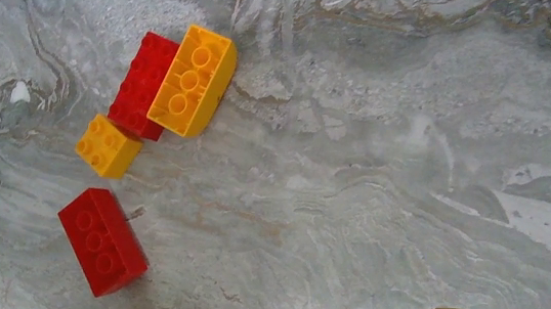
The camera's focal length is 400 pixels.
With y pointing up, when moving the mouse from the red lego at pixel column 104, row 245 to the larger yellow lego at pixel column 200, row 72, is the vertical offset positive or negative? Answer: positive
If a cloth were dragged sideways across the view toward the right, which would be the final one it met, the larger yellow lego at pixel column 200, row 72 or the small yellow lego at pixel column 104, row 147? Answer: the larger yellow lego
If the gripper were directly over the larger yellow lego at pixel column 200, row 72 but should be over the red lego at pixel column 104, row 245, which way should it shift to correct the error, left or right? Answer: left
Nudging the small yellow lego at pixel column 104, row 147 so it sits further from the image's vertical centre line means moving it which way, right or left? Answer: left
